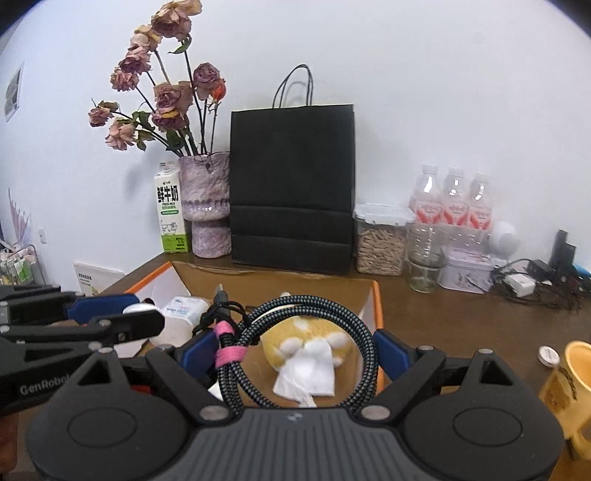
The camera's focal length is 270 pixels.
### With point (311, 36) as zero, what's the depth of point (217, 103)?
-0.078 m

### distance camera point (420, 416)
0.051 m

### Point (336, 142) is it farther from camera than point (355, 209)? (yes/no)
no

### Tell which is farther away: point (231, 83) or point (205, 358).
point (231, 83)

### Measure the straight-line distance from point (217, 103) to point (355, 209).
0.329 m

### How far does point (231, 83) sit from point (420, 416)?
0.716 m

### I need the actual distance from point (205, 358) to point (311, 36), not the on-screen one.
0.662 m

